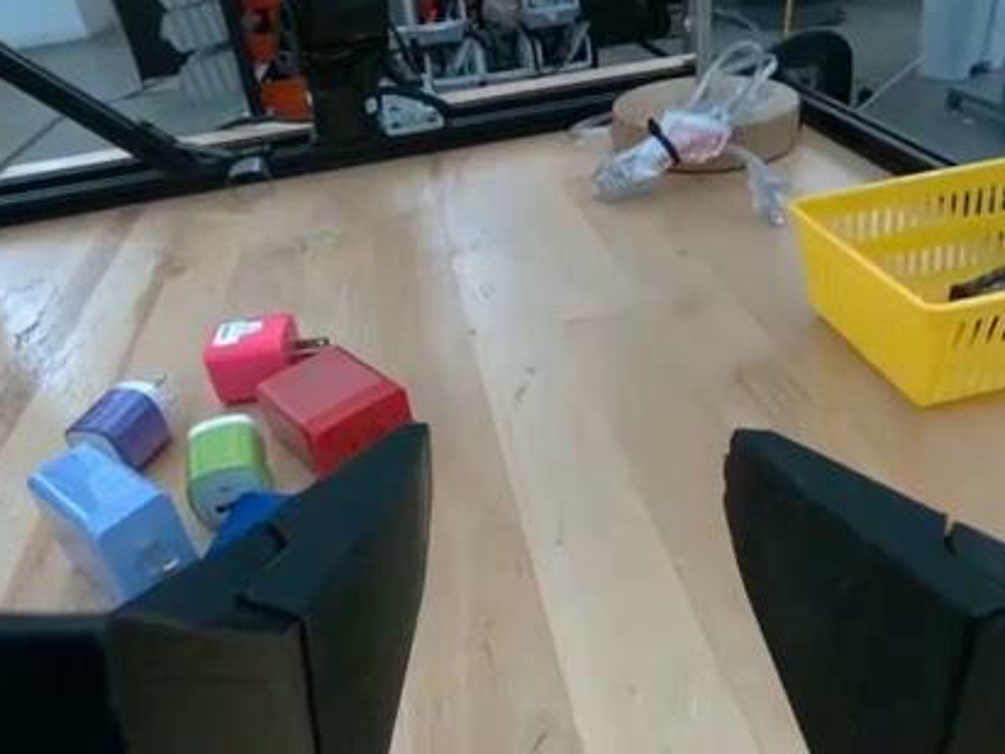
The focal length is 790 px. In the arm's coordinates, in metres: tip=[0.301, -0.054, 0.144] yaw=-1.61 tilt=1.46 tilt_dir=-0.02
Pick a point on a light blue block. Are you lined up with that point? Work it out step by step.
Light blue block: at (108, 511)
Spot straight below the gripper: below the image
Error right in the image ~ -0.157 m
Error up in the image ~ 0.117 m
Image right, in the arm's axes = (cos(yaw), sin(yaw)) = (cos(-1.61), sin(-1.61)) = (-0.039, -0.999)
Image up, in the arm's axes = (-sin(yaw), cos(yaw)) = (0.999, -0.039)
Move = error right * image right + error up * image up = -0.157 * (-0.039, -0.999) + 0.117 * (0.999, -0.039) = (0.123, 0.152) m
New position = tip + move = (0.301, -0.054) + (0.123, 0.152) = (0.424, 0.098) m
Distance to move = sqrt(0.123**2 + 0.152**2) = 0.196 m
Lined up (within 0.02 m)? 0.196 >= 0.02, so no
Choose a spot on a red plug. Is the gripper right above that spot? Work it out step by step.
Red plug: at (335, 403)
Spot straight below the gripper: below the image
Error right in the image ~ -0.096 m
Error up in the image ~ 0.191 m
Image right, in the arm's axes = (cos(yaw), sin(yaw)) = (cos(-1.61), sin(-1.61)) = (-0.039, -0.999)
Image up, in the arm's axes = (-sin(yaw), cos(yaw)) = (0.999, -0.039)
Move = error right * image right + error up * image up = -0.096 * (-0.039, -0.999) + 0.191 * (0.999, -0.039) = (0.195, 0.088) m
New position = tip + move = (0.301, -0.054) + (0.195, 0.088) = (0.496, 0.034) m
Distance to move = sqrt(0.195**2 + 0.088**2) = 0.214 m
Lined up (within 0.02 m)? 0.214 >= 0.02, so no
